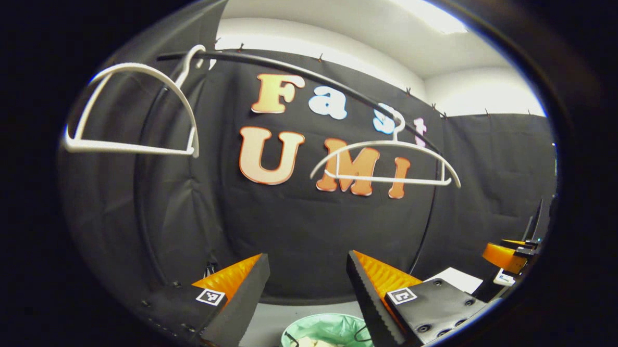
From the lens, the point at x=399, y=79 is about 54.6 inches away.
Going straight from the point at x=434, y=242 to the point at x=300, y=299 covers 45.2 inches.
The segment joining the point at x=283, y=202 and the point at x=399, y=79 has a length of 74.0 inches.
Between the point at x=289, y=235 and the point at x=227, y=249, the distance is 16.7 inches.
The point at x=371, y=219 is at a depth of 35.0 inches.
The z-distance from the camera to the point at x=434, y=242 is 34.9 inches.
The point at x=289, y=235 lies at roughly 34.5 inches from the camera.
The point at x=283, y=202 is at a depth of 33.6 inches.
